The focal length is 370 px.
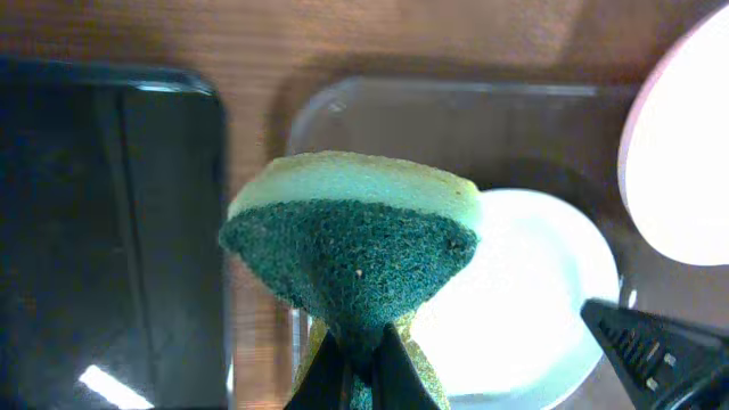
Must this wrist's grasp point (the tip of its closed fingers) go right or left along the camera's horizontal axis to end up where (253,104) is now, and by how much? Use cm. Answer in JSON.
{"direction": "left", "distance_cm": 7.1}

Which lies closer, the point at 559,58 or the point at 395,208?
the point at 395,208

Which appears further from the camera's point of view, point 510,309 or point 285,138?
point 510,309

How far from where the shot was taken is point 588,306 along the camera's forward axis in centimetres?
28.4

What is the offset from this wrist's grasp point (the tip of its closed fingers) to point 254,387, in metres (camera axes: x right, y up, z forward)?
(-0.084, -0.104, 0.183)

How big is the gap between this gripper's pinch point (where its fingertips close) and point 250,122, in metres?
0.183

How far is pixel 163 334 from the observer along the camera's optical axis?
10.27 inches

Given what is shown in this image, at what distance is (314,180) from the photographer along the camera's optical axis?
7.8 centimetres

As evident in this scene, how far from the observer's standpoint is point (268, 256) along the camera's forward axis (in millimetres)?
83

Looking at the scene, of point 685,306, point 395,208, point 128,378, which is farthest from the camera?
point 685,306

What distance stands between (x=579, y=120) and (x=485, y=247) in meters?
0.112

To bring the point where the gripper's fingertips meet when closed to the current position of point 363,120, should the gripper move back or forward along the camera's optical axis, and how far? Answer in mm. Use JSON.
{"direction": "forward", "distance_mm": 150}

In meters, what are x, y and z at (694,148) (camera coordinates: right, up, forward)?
(0.240, 0.042, 0.267)

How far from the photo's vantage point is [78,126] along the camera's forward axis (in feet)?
0.742

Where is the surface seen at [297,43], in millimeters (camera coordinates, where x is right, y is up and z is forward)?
(-43, 102, 231)

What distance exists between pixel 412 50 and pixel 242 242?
0.199 metres

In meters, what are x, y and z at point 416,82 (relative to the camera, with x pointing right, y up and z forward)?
(0.033, 0.081, 0.242)

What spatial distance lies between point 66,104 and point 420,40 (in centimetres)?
22.3

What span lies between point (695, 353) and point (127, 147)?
1.207 feet

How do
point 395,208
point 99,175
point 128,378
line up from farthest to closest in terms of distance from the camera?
1. point 128,378
2. point 99,175
3. point 395,208

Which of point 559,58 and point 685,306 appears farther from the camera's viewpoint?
point 685,306

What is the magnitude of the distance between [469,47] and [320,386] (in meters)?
0.237

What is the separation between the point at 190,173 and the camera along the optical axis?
0.239 meters

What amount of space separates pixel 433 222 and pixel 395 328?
2.8 centimetres

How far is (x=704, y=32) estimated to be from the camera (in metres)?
0.220

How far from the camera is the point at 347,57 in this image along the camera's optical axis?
236 mm

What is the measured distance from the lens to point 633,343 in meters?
0.254
